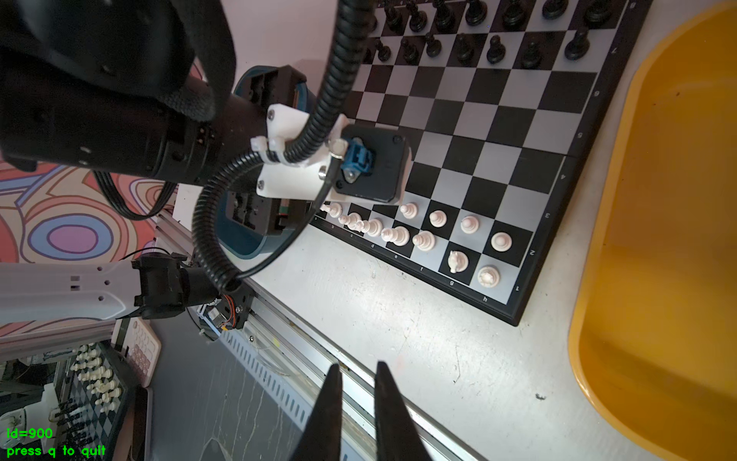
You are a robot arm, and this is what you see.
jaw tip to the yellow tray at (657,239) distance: 10 inches.
